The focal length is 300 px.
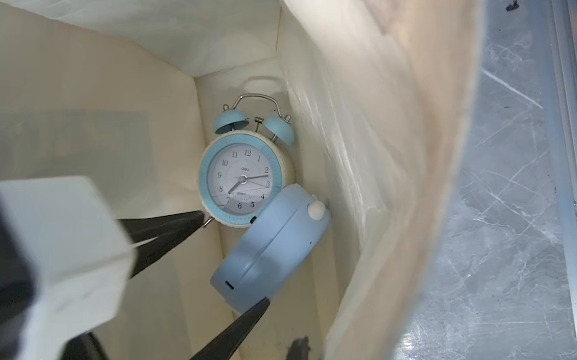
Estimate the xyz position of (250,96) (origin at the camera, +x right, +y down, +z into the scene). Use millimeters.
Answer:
(-39, -83, 329)

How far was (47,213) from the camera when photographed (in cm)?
7.8

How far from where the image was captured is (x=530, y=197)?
28.7 cm

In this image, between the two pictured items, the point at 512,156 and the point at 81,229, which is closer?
the point at 81,229

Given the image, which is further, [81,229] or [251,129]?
[251,129]

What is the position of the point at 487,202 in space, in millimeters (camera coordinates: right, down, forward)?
(208, 22, 293)

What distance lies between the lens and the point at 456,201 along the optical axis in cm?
29.8

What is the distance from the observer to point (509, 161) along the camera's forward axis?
29.1cm

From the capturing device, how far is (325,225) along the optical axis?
21.6 centimetres

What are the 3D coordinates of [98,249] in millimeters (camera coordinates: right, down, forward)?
(-47, 17, 81)

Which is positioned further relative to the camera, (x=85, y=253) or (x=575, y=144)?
(x=575, y=144)

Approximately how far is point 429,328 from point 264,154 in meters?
0.239

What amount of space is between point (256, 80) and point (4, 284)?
0.292 m

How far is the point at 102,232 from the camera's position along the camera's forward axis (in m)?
0.084

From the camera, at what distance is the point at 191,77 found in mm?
339

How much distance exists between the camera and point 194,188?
0.322 metres

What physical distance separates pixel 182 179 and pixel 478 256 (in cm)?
31.2

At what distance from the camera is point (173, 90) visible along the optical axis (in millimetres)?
319

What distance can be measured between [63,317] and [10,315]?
12mm

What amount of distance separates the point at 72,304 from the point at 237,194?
0.684 ft

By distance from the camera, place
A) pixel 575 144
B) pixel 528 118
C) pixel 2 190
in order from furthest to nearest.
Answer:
pixel 575 144
pixel 528 118
pixel 2 190

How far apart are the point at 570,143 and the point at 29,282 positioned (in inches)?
17.59

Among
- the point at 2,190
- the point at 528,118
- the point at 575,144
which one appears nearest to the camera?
the point at 2,190
